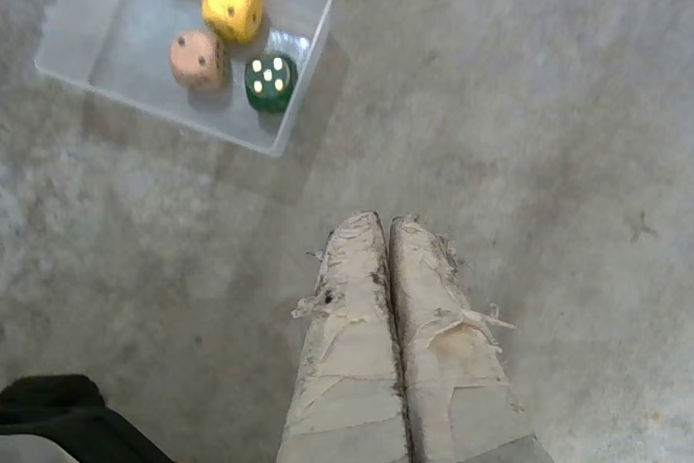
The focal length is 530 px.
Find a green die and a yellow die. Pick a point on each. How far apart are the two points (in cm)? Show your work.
Green die: pixel (268, 69), depth ≈ 53.6 cm
Yellow die: pixel (232, 2), depth ≈ 54.1 cm
Offset in the image plane ≈ 8.0 cm
Depth offset = 54.1 - 53.6 = 0.5 cm
Straight-line distance = √(offset in the image plane² + depth offset²) = √(8.0² + 0.5²) = 8.0 cm
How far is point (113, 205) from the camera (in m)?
0.599
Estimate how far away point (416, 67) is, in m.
0.581
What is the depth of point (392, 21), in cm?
58.4
